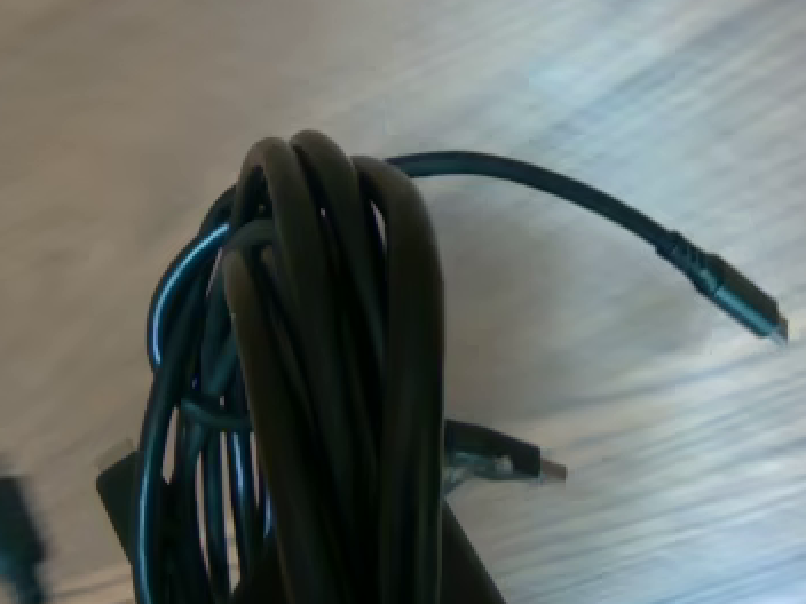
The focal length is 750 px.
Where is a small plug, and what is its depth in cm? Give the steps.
Location: (715, 277)
Edge pixels: (666, 241), (786, 333)
Size in the image = sqrt((786 - 666)^2 + (333 - 241)^2) = 151 px
Physical size: about 4.8 cm
Distance = focal length * physical size / size in the image = 750 * 4.8 / 151 = 23.8 cm
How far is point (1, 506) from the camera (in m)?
0.294
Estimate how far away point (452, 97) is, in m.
0.259
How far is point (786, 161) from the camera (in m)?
0.239
